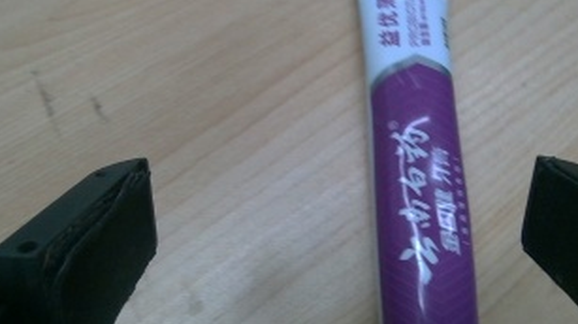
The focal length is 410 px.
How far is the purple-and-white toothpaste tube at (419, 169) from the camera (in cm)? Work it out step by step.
Physical span ≈ 3.2 cm
Edges: (372, 173), (463, 166)
Span in the image = √((463 - 372)² + (173 - 166)²) = 91 px
Distance = focal length · physical span / span in the image = 410 · 3.2 / 91 = 14.4 cm
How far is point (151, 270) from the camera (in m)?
0.161
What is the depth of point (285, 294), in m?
0.153
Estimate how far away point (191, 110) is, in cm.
18.5
